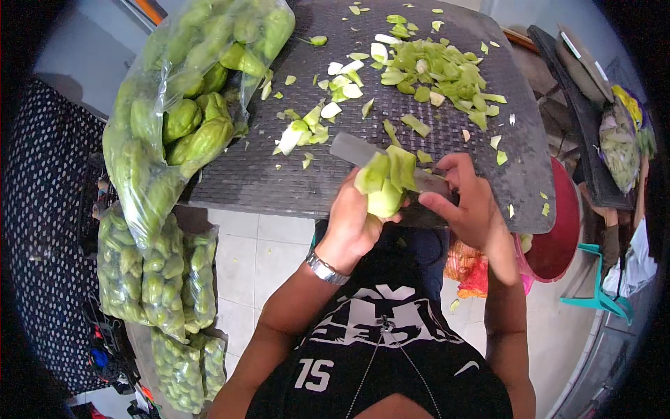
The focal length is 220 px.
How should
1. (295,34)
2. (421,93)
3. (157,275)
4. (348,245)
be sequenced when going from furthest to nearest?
(157,275) > (295,34) > (421,93) > (348,245)

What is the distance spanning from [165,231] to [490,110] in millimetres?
1242

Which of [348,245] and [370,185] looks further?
[348,245]

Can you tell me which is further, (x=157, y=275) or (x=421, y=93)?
(x=157, y=275)

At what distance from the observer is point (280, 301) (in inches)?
12.41

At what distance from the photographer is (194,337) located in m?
0.91

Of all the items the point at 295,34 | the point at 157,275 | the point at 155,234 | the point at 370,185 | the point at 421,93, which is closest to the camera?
the point at 370,185

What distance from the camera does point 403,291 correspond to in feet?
1.15

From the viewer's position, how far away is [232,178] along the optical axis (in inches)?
15.55

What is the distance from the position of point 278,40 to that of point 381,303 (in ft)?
1.95

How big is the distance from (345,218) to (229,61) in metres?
0.43

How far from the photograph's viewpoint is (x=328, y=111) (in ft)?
1.29

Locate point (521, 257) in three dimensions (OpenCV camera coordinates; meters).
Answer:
(0.542, 0.144, 0.434)

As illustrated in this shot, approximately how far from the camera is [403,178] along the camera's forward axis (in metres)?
0.24

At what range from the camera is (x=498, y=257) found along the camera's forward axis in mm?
220

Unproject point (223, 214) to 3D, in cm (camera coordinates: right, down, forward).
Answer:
(-63.0, 3.5, 111.8)

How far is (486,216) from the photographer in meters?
0.22

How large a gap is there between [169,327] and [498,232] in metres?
1.19

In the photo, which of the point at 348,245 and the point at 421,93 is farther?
the point at 421,93

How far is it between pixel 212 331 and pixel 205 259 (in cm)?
46.5

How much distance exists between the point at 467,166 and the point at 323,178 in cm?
23.4

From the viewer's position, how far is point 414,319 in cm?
27.5

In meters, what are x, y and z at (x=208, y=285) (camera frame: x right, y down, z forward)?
(-0.672, 0.418, 0.966)
